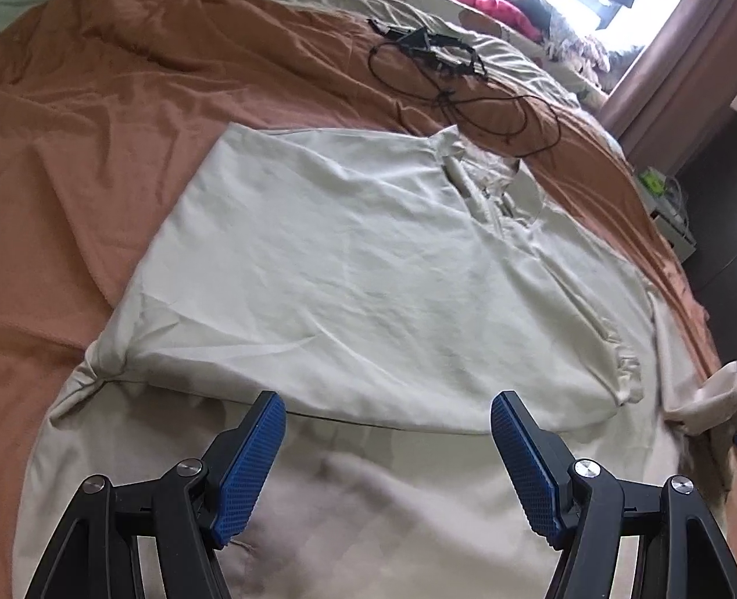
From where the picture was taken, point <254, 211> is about 29.2 cm away.
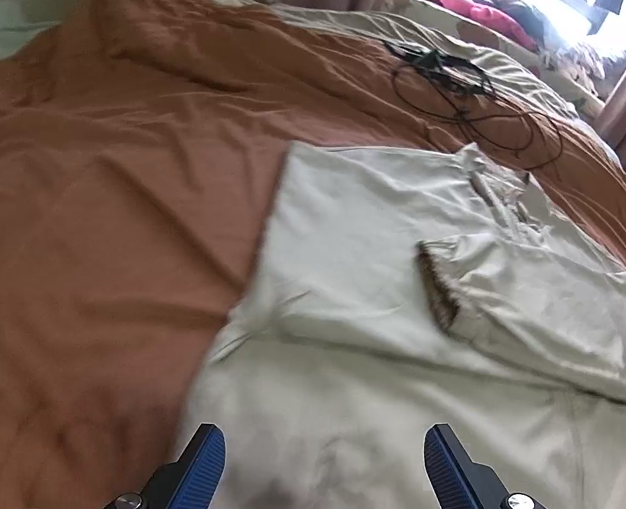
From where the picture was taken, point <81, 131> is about 44.1 cm away.
